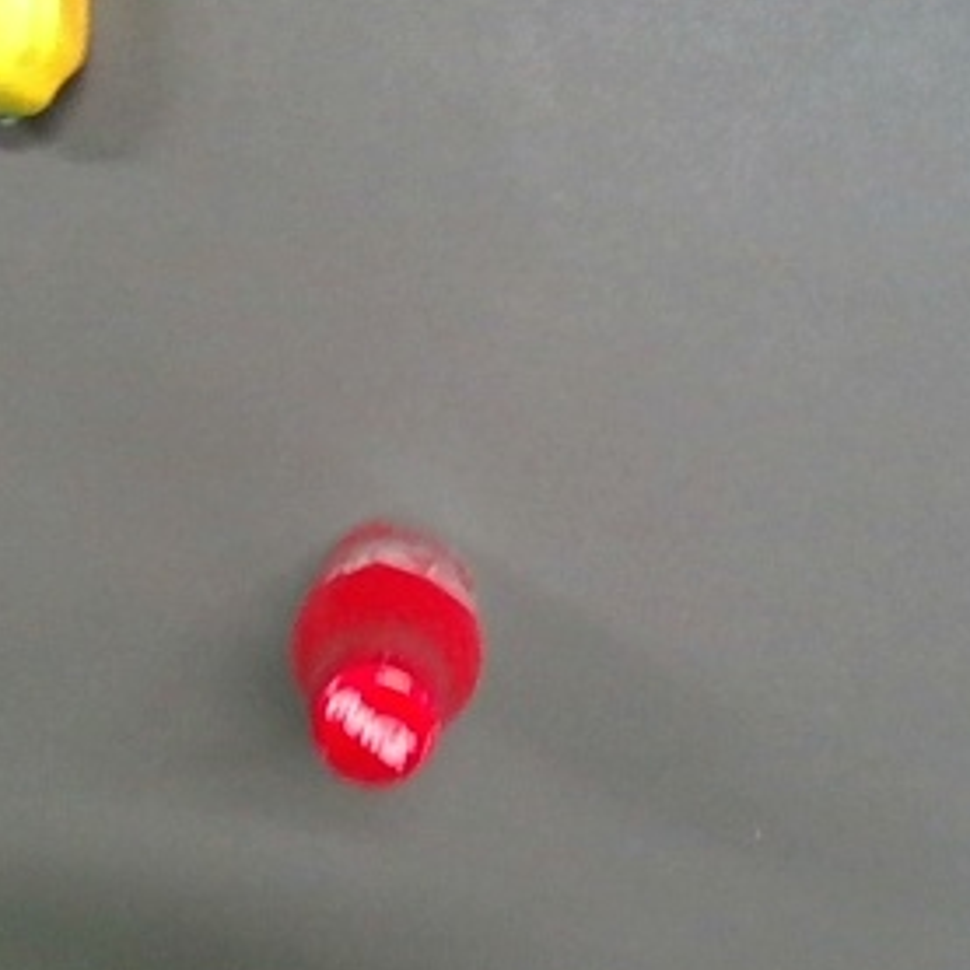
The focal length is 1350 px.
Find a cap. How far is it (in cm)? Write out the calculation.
Location: (376, 723)
Edge pixels: (313, 721), (439, 721)
Apparent size = 439 - 313 = 126 px
True size ~ 2.6 cm
Depth = focal length * true size / apparent size = 1350 * 2.6 / 126 = 27.9 cm
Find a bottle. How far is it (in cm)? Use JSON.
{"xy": [390, 621], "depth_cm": 31.0}
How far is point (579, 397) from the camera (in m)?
0.459
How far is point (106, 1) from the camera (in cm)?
44.3
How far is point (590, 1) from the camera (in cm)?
44.2
